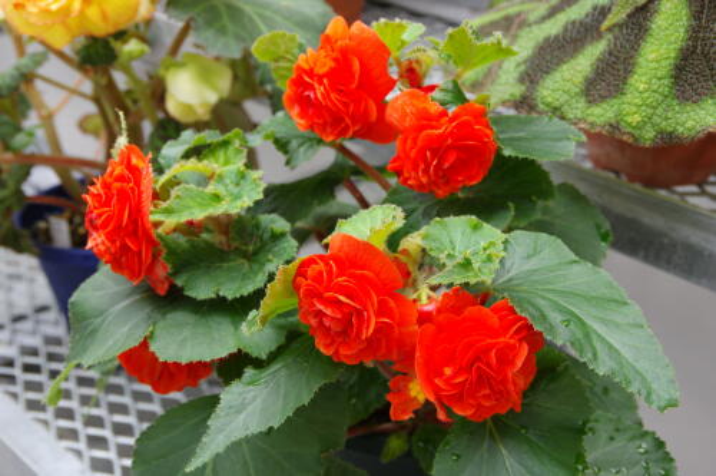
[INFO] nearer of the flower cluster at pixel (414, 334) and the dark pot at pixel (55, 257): flower cluster
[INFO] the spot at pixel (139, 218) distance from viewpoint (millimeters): 631
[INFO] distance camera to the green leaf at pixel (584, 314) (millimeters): 578
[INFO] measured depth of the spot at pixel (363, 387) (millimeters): 735
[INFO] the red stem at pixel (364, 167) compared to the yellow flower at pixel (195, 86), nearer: red stem
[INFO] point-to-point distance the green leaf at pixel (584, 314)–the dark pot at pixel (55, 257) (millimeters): 522
